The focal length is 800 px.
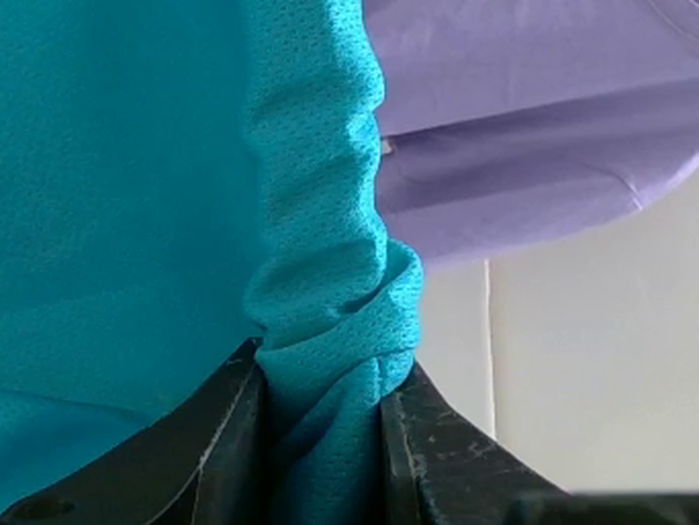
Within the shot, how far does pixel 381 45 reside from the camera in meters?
0.593

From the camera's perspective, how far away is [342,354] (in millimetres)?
117

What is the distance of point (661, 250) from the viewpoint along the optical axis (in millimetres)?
744

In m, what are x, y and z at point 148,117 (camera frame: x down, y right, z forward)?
(-0.028, -0.039, 0.155)

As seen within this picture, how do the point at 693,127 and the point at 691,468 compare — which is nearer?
the point at 693,127

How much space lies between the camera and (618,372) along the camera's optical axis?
0.760 m

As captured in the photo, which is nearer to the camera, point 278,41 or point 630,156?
point 278,41

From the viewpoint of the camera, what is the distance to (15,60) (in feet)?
0.506

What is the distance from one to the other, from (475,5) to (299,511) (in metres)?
0.528

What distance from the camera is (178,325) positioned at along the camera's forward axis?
0.164 metres

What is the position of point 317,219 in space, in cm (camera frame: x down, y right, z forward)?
(-0.6, -0.5, 12.0)

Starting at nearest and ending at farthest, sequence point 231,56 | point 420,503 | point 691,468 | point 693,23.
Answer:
point 420,503, point 231,56, point 693,23, point 691,468

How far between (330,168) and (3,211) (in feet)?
0.254

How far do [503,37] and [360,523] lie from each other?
0.521 metres

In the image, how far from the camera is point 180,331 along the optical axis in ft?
0.537

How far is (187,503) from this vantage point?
77 mm

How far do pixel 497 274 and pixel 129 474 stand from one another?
2.441 ft

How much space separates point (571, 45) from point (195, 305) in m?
0.485

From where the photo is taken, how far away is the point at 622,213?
58.8 cm

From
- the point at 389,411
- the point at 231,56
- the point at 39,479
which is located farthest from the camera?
the point at 39,479

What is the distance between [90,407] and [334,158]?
0.266 feet

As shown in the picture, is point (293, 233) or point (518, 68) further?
point (518, 68)

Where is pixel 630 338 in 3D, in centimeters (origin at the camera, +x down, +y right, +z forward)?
(7.2, 26.7, 75.6)
